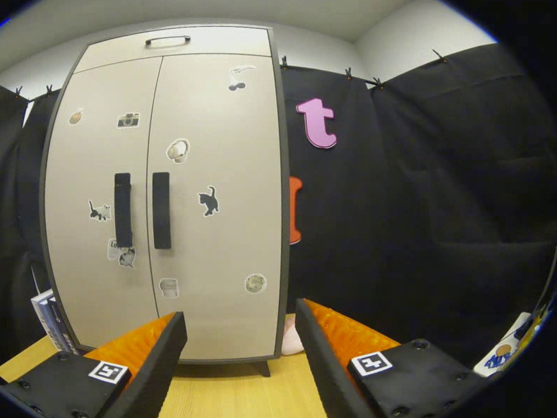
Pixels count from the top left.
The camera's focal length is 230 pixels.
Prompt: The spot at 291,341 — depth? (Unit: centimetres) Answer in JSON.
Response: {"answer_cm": 66.6}

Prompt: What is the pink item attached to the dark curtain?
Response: A letter "t"

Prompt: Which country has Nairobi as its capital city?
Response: Kenya

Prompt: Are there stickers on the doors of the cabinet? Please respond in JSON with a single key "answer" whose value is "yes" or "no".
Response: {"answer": "yes"}

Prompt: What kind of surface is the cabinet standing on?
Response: A light wooden surface

